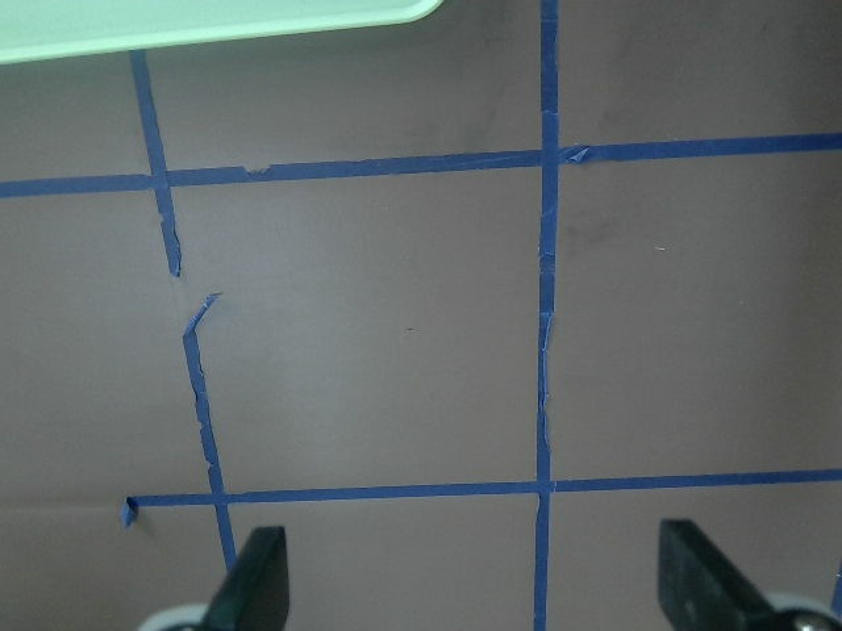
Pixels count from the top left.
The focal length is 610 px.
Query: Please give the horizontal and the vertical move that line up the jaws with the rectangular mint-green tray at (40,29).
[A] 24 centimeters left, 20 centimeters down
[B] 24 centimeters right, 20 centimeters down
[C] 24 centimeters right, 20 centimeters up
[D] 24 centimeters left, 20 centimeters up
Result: [D]
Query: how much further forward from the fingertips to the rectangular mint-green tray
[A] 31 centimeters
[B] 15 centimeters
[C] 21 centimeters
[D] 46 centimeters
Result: [C]
